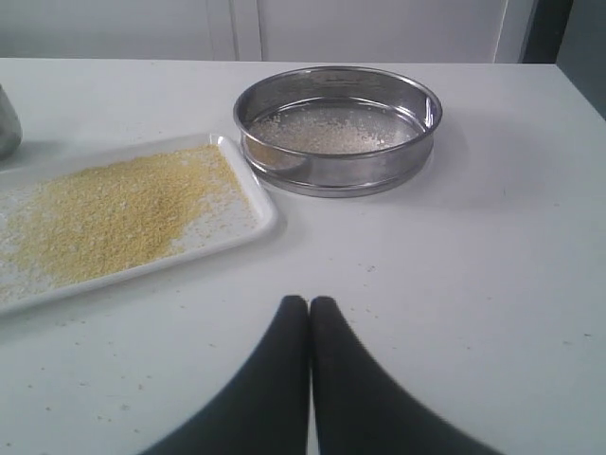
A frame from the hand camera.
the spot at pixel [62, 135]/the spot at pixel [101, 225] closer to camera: The spot at pixel [101, 225].
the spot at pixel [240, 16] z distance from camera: 1040 mm.
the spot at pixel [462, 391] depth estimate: 284 mm.
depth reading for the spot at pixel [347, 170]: 417 mm.
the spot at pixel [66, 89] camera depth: 640 mm.
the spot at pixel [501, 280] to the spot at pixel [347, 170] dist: 154 mm.
